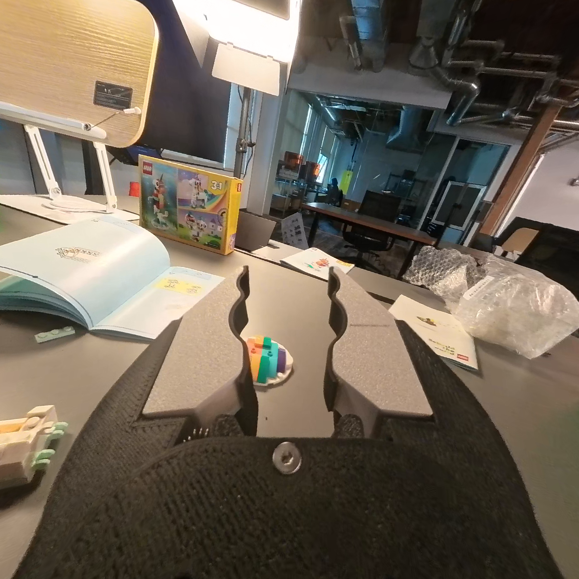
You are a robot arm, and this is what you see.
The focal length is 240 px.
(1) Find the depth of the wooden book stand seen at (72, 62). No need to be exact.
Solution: Around 43 cm.
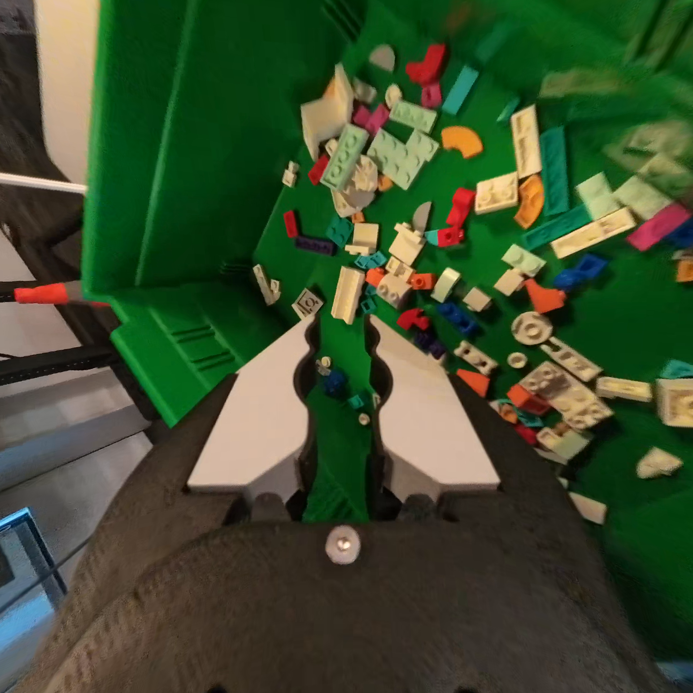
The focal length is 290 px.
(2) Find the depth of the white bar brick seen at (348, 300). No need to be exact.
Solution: Around 18 cm.
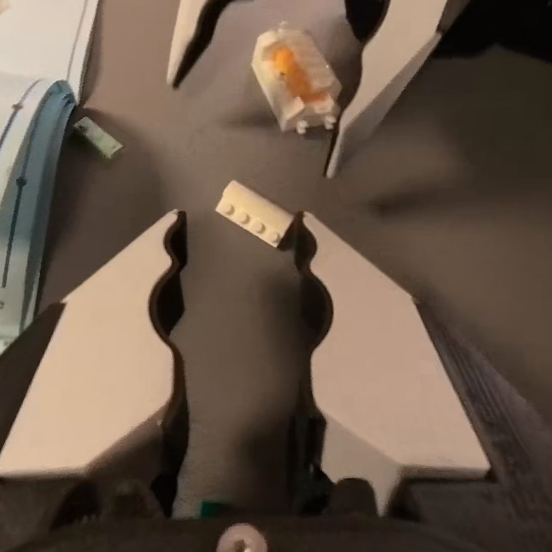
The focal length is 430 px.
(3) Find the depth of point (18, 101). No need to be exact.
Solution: Around 14 cm.
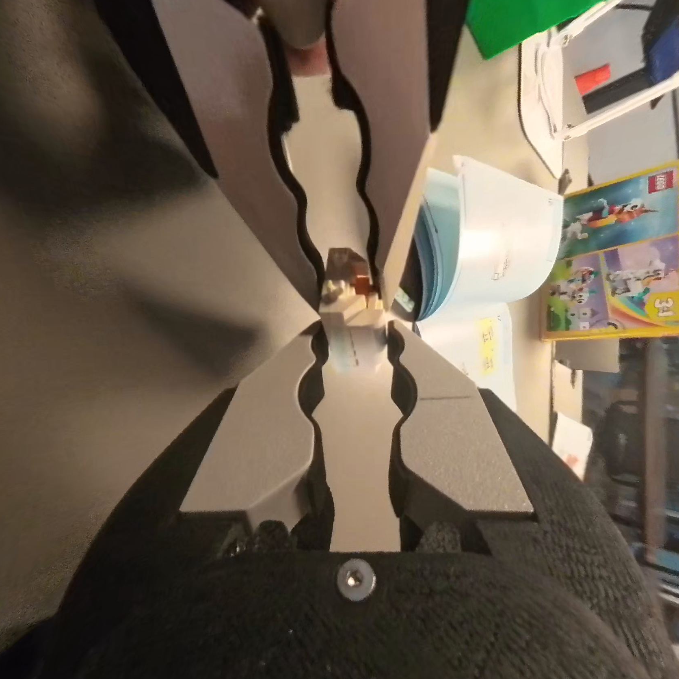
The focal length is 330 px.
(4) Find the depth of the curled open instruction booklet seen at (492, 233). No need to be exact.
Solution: Around 24 cm.
